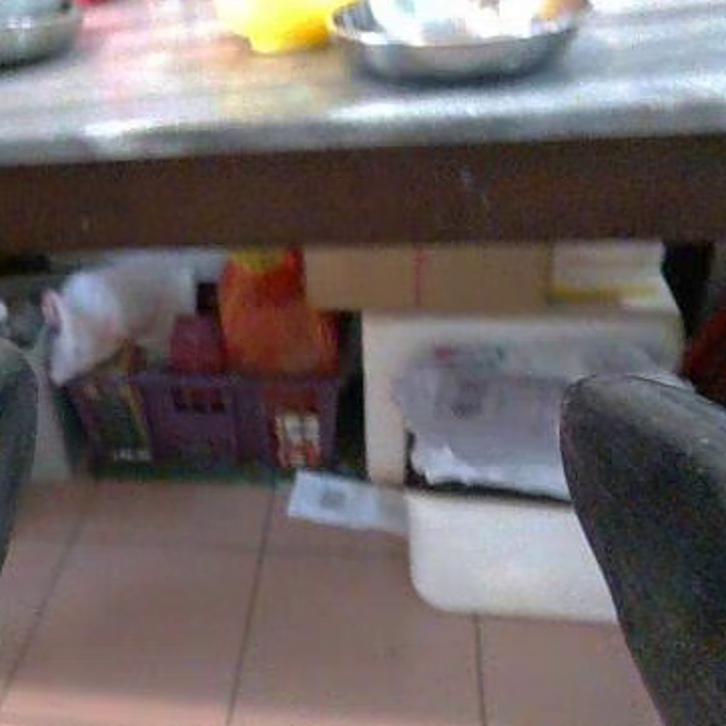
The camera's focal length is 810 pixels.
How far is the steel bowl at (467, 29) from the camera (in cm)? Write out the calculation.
Real size ≈ 13.4 cm
Edge pixels: (334, 35), (580, 25)
Apparent size = √((580 - 334)² + (35 - 25)²) = 246 px
Distance = focal length · real size / apparent size = 810 · 13.4 / 246 = 44.1 cm
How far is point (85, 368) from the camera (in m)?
1.16
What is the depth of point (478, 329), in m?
1.00
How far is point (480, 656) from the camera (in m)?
0.95
